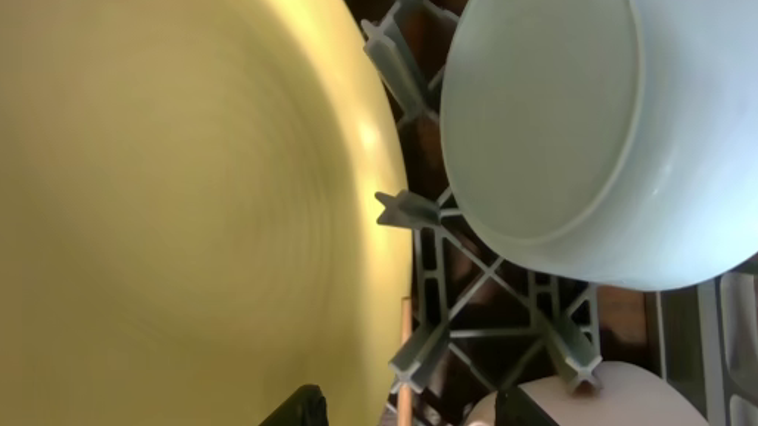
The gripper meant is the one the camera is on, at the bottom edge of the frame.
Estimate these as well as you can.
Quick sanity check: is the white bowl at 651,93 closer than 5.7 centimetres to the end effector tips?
No.
